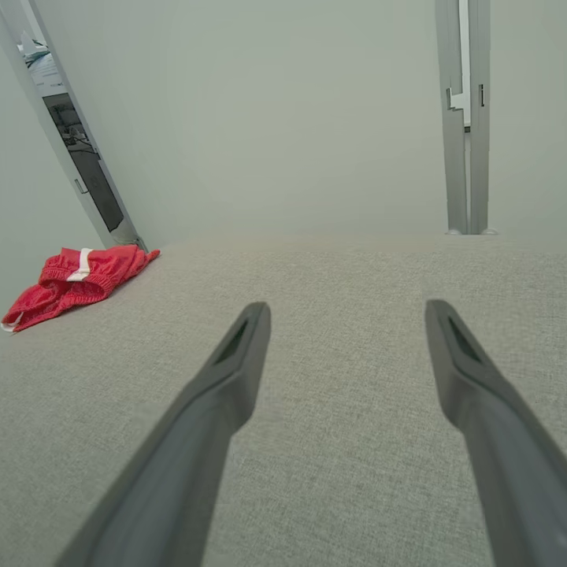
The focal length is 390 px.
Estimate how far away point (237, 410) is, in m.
0.082
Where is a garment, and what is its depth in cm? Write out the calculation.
Pixel: (83, 274)
Edge pixels: (65, 248), (86, 304)
Size in pixels = √((86 - 65)² + (304 - 248)²) = 60 px
Actual size ≈ 8.4 cm
Depth = focal length · actual size / size in pixels = 390 · 8.4 / 60 = 54.6 cm
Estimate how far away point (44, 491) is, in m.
0.275
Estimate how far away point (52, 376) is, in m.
0.383
